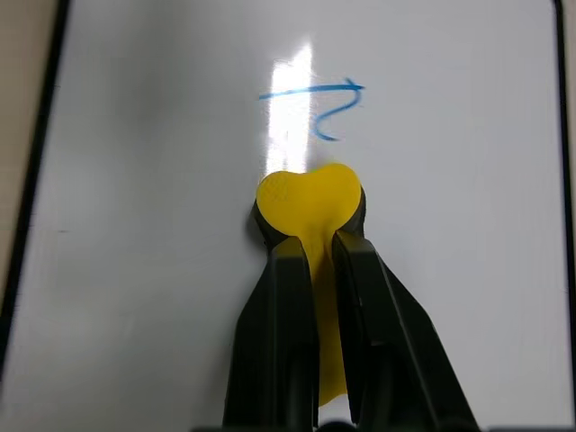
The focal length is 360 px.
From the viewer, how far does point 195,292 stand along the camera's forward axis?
0.365 ft

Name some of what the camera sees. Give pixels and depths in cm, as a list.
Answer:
- small blue scribble (339, 87): 13.0 cm
- yellow eraser (310, 202): 10.6 cm

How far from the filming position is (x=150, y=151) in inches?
4.54

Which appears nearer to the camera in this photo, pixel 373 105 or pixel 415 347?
pixel 415 347

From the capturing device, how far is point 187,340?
0.355 feet

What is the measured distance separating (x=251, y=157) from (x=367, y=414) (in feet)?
0.275

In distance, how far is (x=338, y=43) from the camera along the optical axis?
0.432ft

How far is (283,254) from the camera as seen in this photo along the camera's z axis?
0.083 meters

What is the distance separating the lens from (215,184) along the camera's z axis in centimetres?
11.8

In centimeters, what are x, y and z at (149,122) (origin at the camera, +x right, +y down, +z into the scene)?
(-4.4, -3.1, 11.7)

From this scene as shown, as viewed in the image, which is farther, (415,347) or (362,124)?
(362,124)

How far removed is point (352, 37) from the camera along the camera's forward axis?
133 mm

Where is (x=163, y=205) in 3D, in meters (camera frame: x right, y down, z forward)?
(-0.038, -0.003, 0.113)

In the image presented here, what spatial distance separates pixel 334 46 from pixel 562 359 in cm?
14.5

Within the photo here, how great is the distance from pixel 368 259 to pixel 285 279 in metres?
0.019

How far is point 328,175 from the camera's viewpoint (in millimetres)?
109

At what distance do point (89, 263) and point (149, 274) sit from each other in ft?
0.061
